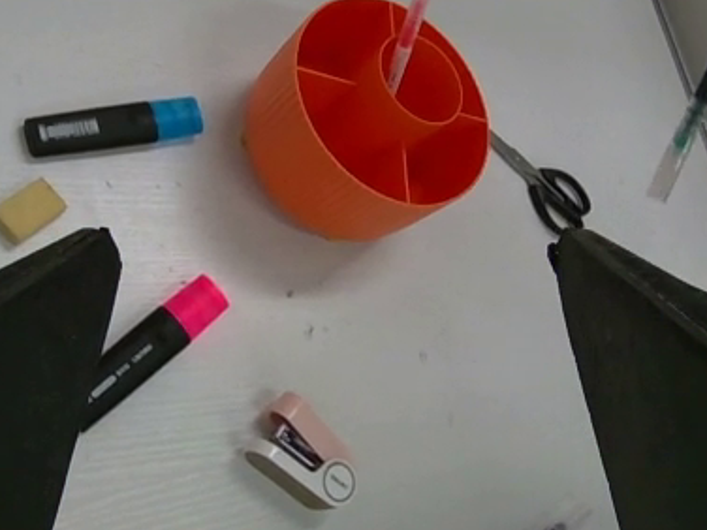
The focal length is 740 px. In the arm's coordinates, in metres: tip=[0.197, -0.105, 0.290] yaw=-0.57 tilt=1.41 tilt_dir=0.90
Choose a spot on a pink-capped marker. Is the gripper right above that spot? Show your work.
Pink-capped marker: at (181, 320)
Where the gripper would land: (48, 430)
Error right in the image ≈ 0.056 m
Error up in the image ≈ 0.061 m
Image right, in the arm's axes = (cos(yaw), sin(yaw)) = (cos(-0.57), sin(-0.57)) = (0.842, -0.540)
Image up, in the arm's axes = (-sin(yaw), cos(yaw)) = (0.540, 0.842)
Move = error right · image right + error up · image up = 0.056 · (0.842, -0.540) + 0.061 · (0.540, 0.842) = (0.080, 0.021) m
New position = tip + move = (0.197, -0.105) + (0.080, 0.021) = (0.277, -0.084) m
Length of the move = √(0.080² + 0.021²) = 0.083 m
Lined up (within 0.02 m)? 0.083 ≥ 0.02, so no
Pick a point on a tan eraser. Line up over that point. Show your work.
Tan eraser: at (34, 207)
Where the gripper would land: (48, 430)
Error right in the image ≈ -0.030 m
Error up in the image ≈ 0.110 m
Image right, in the arm's axes = (cos(yaw), sin(yaw)) = (cos(-0.57), sin(-0.57)) = (0.842, -0.540)
Image up, in the arm's axes = (-sin(yaw), cos(yaw)) = (0.540, 0.842)
Move = error right · image right + error up · image up = -0.030 · (0.842, -0.540) + 0.110 · (0.540, 0.842) = (0.034, 0.109) m
New position = tip + move = (0.197, -0.105) + (0.034, 0.109) = (0.231, 0.004) m
Length of the move = √(0.034² + 0.109²) = 0.114 m
Already lined up (within 0.02 m)? 0.114 ≥ 0.02, so no
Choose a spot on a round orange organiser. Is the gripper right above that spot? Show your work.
Round orange organiser: at (356, 160)
Where the gripper would land: (48, 430)
Error right in the image ≈ 0.139 m
Error up in the image ≈ 0.161 m
Image right, in the arm's axes = (cos(yaw), sin(yaw)) = (cos(-0.57), sin(-0.57)) = (0.842, -0.540)
Image up, in the arm's axes = (-sin(yaw), cos(yaw)) = (0.540, 0.842)
Move = error right · image right + error up · image up = 0.139 · (0.842, -0.540) + 0.161 · (0.540, 0.842) = (0.204, 0.061) m
New position = tip + move = (0.197, -0.105) + (0.204, 0.061) = (0.401, -0.044) m
Length of the move = √(0.204² + 0.061²) = 0.213 m
Lined up (within 0.02 m)? 0.213 ≥ 0.02, so no
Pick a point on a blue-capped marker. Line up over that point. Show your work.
Blue-capped marker: at (164, 119)
Where the gripper would land: (48, 430)
Error right in the image ≈ 0.030 m
Error up in the image ≈ 0.182 m
Image right, in the arm's axes = (cos(yaw), sin(yaw)) = (cos(-0.57), sin(-0.57)) = (0.842, -0.540)
Image up, in the arm's axes = (-sin(yaw), cos(yaw)) = (0.540, 0.842)
Move = error right · image right + error up · image up = 0.030 · (0.842, -0.540) + 0.182 · (0.540, 0.842) = (0.124, 0.137) m
New position = tip + move = (0.197, -0.105) + (0.124, 0.137) = (0.321, 0.032) m
Length of the move = √(0.124² + 0.137²) = 0.185 m
Already lined up (within 0.02 m)? 0.185 ≥ 0.02, so no
